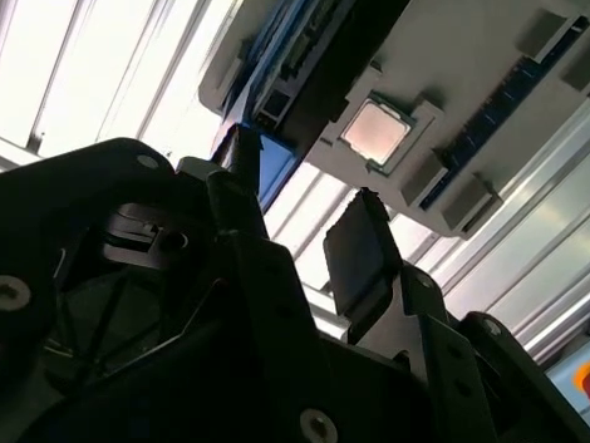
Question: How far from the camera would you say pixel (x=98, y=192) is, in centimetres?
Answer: About 8.9 cm from the camera.

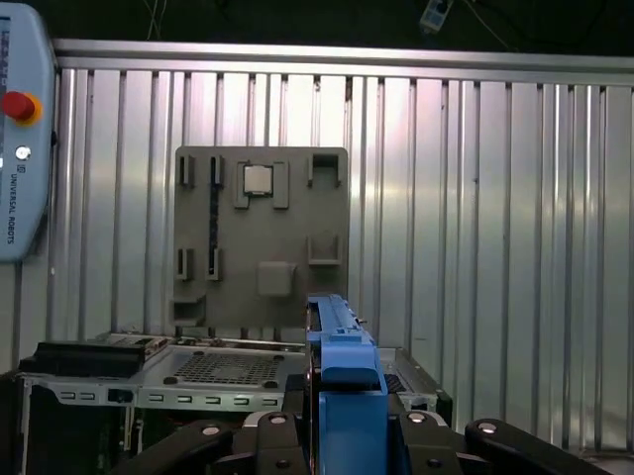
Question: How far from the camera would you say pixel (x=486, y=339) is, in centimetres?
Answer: About 48.3 cm from the camera.

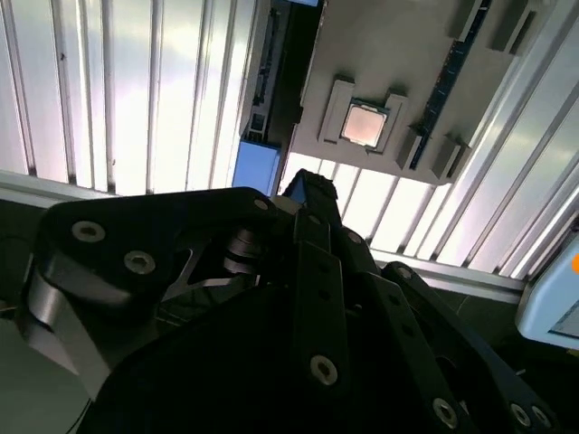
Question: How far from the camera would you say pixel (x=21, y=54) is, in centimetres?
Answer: About 30.8 cm from the camera.

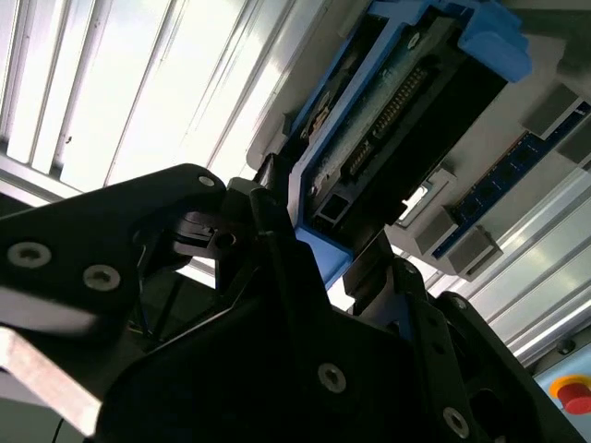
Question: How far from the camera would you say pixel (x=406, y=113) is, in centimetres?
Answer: About 10.0 cm from the camera.

